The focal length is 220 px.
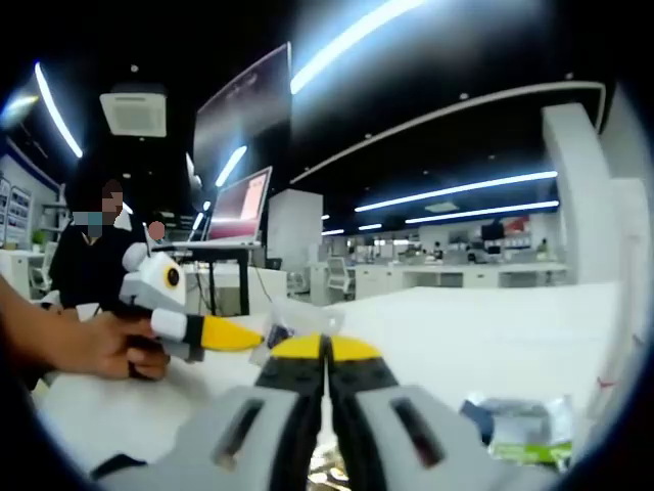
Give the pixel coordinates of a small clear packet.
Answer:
(301, 319)

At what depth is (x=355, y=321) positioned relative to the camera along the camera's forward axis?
458 mm

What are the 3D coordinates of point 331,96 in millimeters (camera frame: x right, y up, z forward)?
(68, 1777, 2186)

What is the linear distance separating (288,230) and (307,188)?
121.9cm

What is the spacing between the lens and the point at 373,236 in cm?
563.6

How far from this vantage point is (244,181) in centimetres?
71.9

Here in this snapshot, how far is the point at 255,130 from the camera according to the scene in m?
0.60

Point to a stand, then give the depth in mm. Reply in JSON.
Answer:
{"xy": [244, 280], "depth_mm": 758}

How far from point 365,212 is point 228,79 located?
15.195 feet

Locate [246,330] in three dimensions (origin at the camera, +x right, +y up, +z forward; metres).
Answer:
(-0.061, -0.068, 0.147)

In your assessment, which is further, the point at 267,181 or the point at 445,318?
the point at 267,181

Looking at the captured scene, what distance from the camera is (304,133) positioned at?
299.3 cm

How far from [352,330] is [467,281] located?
2025mm

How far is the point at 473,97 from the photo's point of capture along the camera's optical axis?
163.3 cm

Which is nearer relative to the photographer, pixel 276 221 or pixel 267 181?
pixel 267 181

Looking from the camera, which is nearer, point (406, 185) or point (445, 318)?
point (445, 318)

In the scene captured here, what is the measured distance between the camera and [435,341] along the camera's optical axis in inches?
11.85

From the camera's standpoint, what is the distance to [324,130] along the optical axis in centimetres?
290.3

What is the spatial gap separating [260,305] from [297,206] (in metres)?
3.59
